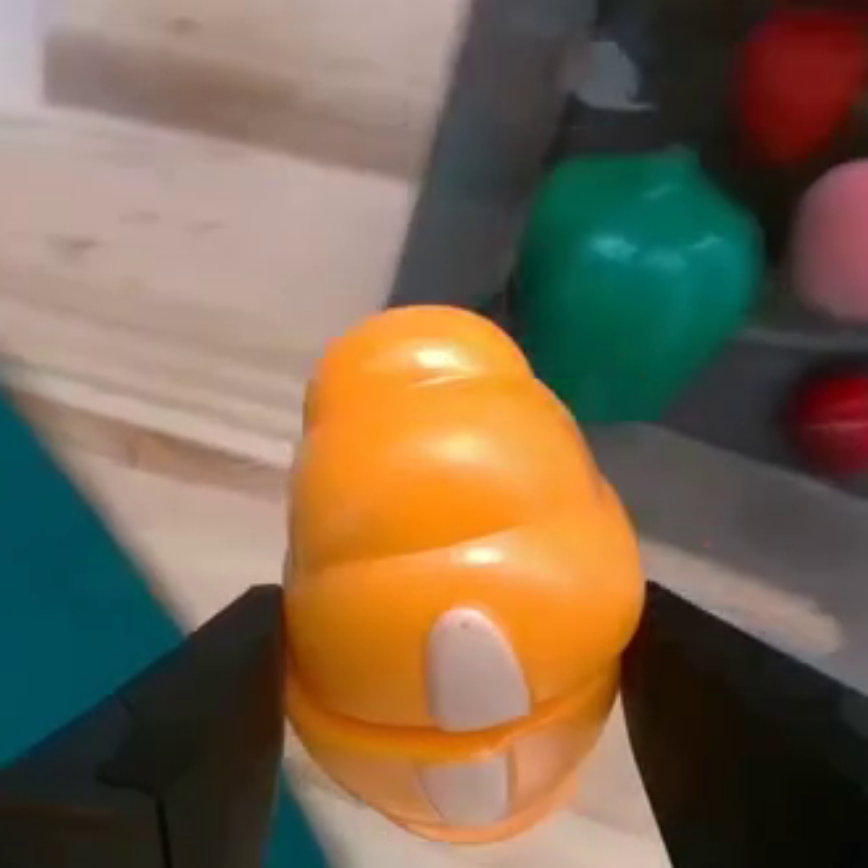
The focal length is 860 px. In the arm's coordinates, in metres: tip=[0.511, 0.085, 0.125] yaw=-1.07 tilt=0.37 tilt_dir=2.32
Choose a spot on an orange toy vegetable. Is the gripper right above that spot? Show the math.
Orange toy vegetable: at (458, 564)
Spot straight below the gripper: (466, 622)
Gap right in the picture: about 0.003 m
Gap up in the picture: about 0.019 m
Picture right, in the arm's axes = (cos(yaw), sin(yaw)) = (cos(-1.07), sin(-1.07)) = (0.480, -0.877)
Picture up, in the arm's axes = (-sin(yaw), cos(yaw)) = (0.877, 0.480)
Move = gap right * picture right + gap up * picture up = 0.003 * (0.480, -0.877) + 0.019 * (0.877, 0.480) = (0.018, 0.006) m
Goal = tip + move = (0.511, 0.085) + (0.018, 0.006) = (0.529, 0.091) m
Length of the move = sqrt(0.018^2 + 0.006^2) = 0.019 m
Lined up (within 0.02 m)? 0.019 < 0.02, so yes
